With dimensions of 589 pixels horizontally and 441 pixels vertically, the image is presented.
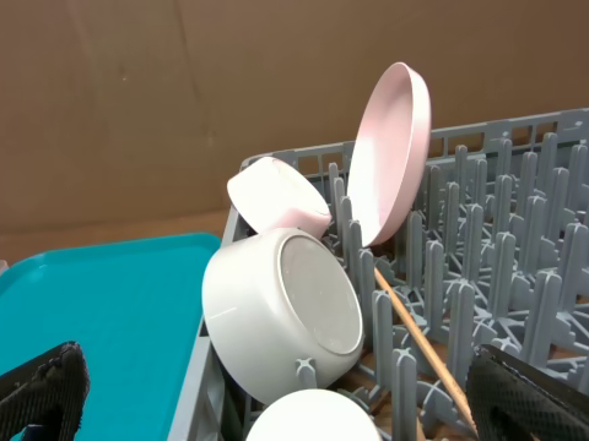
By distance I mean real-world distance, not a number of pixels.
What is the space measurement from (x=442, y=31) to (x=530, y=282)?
0.34m

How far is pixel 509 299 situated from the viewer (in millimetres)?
338

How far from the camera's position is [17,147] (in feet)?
1.98

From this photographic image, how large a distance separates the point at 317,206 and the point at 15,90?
495mm

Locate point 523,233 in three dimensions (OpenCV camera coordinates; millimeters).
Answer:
(228, 13, 407)

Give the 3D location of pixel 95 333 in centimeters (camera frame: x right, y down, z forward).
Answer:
(-20.5, 11.7, 39.9)

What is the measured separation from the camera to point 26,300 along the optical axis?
1.555 ft

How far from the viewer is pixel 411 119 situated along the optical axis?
320 mm

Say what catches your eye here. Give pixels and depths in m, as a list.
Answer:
- plate (389, 153): 0.430 m
- bowl (285, 314): 0.214 m

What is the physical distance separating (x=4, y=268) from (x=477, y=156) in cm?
67.0

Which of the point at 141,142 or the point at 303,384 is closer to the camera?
the point at 303,384

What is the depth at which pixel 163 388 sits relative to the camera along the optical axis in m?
0.32

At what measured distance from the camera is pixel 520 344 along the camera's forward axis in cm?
30.6

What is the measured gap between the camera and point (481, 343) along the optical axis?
11.79 inches

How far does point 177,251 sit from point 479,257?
0.37 metres

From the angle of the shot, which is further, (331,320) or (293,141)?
(293,141)

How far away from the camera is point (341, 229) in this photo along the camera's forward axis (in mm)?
399

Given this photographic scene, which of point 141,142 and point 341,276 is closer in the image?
point 341,276
